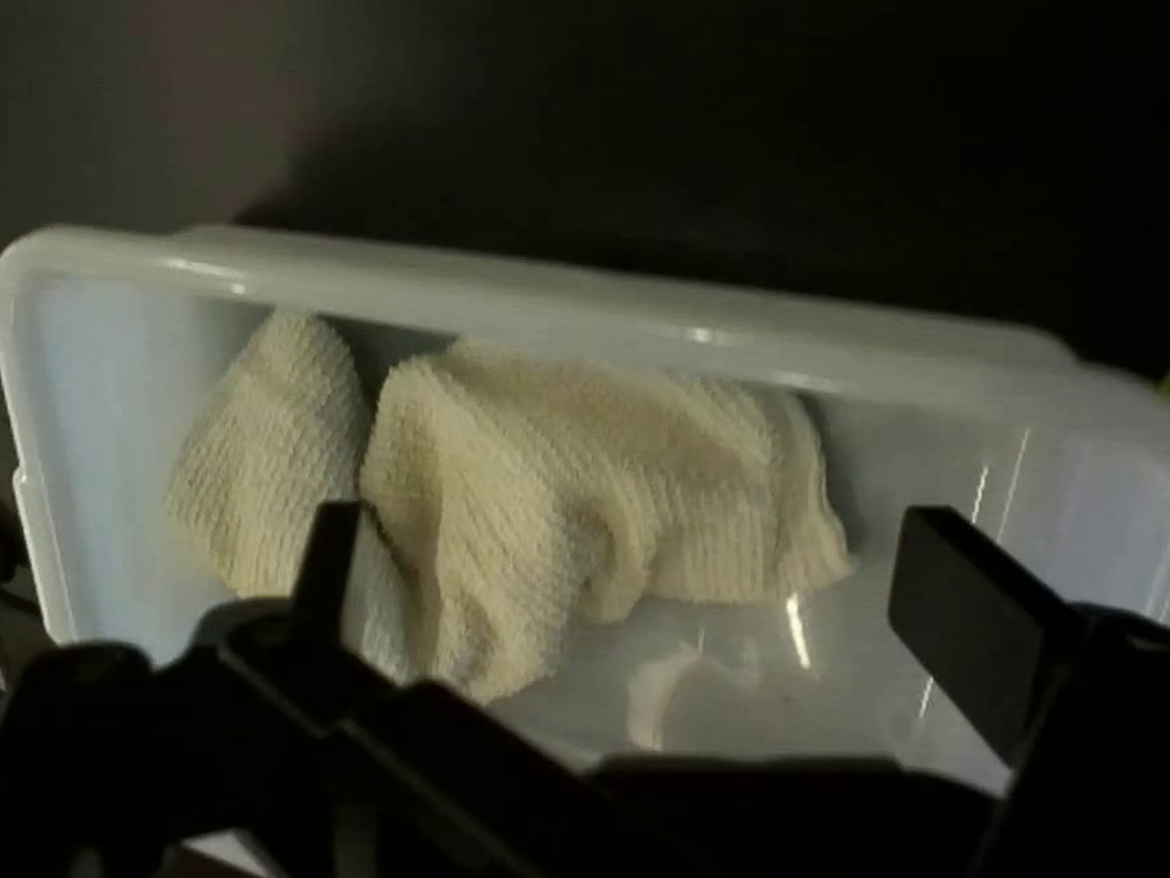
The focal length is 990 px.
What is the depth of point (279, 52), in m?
0.371
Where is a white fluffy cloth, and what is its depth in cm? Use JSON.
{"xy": [581, 485], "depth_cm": 33.0}
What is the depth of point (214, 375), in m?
0.404
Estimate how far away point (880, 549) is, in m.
0.348
